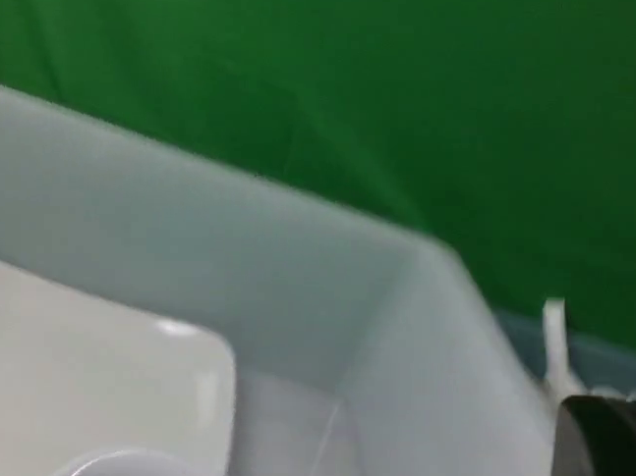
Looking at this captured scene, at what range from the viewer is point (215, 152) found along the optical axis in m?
0.671

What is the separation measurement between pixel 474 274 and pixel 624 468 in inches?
25.10

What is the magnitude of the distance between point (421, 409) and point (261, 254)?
169 mm

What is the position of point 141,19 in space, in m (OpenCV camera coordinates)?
(-0.126, -0.157, 0.629)

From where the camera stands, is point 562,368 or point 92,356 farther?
point 562,368

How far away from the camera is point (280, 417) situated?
2.033 feet

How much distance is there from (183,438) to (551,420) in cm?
21.9

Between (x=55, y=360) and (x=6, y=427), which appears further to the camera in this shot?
(x=55, y=360)

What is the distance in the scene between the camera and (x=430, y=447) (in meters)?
0.511

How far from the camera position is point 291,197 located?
2.059 feet

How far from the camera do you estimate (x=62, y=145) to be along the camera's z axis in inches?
23.78

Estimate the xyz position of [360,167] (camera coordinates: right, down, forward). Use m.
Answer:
(0.033, -0.055, 0.684)

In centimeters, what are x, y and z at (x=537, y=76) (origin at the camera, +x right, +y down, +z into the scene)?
(16.2, -12.0, 66.1)

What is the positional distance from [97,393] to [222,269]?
0.453 ft

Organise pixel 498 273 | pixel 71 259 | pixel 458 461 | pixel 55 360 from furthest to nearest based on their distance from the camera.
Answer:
pixel 498 273
pixel 71 259
pixel 55 360
pixel 458 461

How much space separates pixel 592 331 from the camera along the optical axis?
75.6 cm

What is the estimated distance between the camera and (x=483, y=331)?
521 mm

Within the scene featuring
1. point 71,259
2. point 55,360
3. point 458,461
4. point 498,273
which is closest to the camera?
point 458,461

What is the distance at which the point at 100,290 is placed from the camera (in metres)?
0.644

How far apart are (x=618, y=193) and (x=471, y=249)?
0.398 ft

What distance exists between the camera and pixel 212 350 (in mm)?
608

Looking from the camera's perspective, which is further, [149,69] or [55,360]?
[149,69]

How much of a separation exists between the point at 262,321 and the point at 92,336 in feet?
0.418
